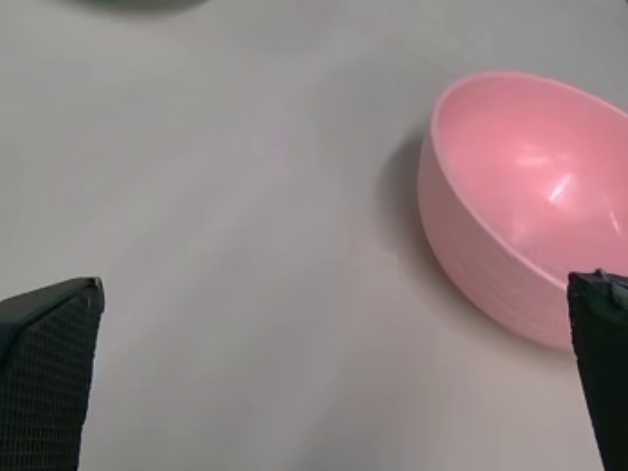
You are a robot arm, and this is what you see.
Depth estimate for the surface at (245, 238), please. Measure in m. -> About 0.283 metres from the camera.
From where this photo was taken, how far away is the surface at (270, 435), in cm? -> Approximately 22.9 centimetres.
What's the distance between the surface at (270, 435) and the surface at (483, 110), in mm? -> About 170 millimetres apart.
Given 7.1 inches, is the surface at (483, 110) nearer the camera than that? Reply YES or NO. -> NO
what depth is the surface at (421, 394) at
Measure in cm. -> Its depth is about 25.9 centimetres.
